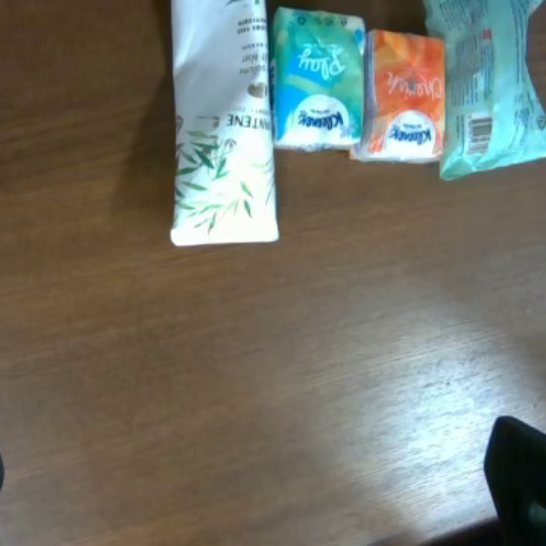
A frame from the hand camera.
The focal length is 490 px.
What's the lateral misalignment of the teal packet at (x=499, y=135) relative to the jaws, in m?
0.159 m right
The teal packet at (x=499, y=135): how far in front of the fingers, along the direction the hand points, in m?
0.244 m
